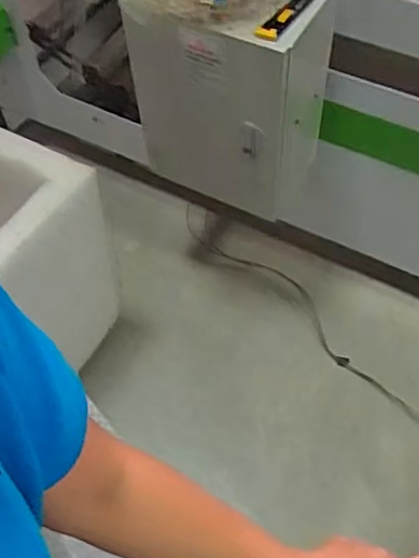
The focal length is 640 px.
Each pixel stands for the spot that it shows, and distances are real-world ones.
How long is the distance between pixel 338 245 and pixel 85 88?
757 millimetres

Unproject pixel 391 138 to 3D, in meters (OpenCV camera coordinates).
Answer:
(0.354, -0.271, 1.262)

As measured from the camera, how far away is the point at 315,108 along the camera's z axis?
48.21 inches

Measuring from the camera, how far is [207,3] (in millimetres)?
1000

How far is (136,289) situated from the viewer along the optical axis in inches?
64.09

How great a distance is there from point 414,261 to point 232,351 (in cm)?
47.8

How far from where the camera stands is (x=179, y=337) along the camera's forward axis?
5.216ft

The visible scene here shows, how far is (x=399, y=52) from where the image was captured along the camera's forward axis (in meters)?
1.12

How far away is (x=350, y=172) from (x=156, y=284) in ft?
1.81

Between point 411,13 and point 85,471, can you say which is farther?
point 411,13

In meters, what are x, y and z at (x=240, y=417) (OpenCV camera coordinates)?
(0.075, 0.334, 1.511)

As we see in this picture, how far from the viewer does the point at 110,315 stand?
1.50 m

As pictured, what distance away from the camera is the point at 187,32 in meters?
1.04

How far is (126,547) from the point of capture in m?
0.44

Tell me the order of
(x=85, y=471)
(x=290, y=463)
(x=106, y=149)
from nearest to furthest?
(x=85, y=471) < (x=290, y=463) < (x=106, y=149)

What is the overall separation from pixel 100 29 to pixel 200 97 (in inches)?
21.85

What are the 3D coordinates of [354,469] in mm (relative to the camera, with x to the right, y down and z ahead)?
(328, 429, 1405)

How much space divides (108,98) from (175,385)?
0.74m

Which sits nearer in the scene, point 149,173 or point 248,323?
point 248,323

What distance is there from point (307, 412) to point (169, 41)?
0.86 metres

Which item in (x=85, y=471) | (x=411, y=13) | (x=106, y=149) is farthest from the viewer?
(x=106, y=149)

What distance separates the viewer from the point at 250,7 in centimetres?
100.8

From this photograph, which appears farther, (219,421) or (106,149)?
(106,149)
